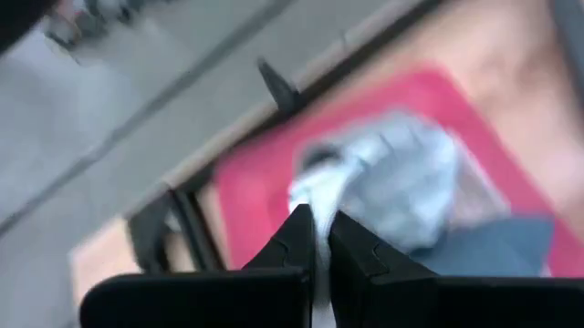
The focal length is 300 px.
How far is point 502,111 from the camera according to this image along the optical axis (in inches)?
9.78

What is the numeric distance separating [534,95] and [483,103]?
0.122 ft

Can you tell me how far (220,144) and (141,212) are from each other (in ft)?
0.39

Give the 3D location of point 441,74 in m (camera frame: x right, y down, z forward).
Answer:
(0.105, -0.067, 0.210)

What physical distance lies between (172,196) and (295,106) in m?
0.17

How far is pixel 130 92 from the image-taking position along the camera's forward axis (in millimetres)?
2267

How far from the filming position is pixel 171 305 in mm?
36

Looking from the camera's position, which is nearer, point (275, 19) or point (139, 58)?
point (275, 19)

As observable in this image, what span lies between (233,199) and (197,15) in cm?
245.3

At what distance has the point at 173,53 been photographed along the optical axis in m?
2.23

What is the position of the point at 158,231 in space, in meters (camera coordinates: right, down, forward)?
(-0.147, 0.070, 0.318)

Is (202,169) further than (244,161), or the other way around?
(202,169)

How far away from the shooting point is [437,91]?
0.22 metres

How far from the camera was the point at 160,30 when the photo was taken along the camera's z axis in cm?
241.9

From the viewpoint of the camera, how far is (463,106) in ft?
0.67

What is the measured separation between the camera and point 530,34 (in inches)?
10.38

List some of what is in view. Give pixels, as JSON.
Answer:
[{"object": "cloth", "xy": [392, 178]}]
